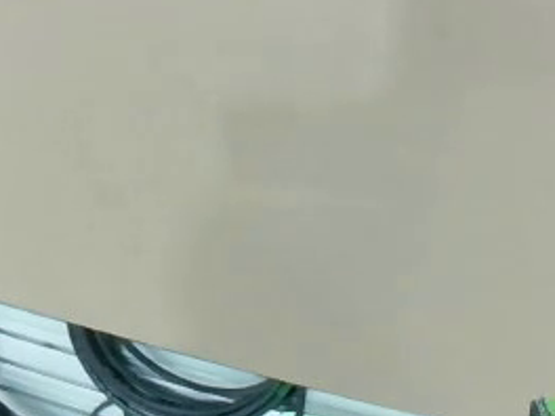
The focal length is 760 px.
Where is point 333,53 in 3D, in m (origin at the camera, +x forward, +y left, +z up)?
(0.265, -0.019, 0.055)

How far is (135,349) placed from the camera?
20.94 inches

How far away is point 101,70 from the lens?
287 millimetres

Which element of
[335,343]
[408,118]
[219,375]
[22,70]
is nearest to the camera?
[408,118]

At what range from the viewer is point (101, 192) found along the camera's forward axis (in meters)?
0.31

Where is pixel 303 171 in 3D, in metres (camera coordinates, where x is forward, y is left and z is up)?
(0.287, -0.010, 0.014)

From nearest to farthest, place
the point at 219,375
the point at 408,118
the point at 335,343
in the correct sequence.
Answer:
the point at 408,118 < the point at 335,343 < the point at 219,375

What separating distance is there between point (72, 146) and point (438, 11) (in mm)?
154

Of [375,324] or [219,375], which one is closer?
[375,324]

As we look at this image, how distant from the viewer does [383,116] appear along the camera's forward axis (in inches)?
10.68

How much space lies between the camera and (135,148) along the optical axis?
29.9cm

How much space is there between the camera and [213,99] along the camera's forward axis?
0.28 m

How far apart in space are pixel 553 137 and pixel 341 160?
7.8 cm

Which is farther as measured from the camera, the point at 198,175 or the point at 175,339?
the point at 175,339

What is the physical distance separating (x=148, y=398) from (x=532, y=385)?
12.52 inches

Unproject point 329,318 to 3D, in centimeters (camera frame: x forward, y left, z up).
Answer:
(31.4, -2.1, -4.6)

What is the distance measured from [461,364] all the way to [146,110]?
165 mm

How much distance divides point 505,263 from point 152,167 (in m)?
0.14

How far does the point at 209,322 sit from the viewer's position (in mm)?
328

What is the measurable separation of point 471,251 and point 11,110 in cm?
19.5

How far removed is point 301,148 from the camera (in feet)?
0.93

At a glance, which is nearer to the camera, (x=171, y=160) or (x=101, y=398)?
(x=171, y=160)

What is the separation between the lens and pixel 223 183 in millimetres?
297
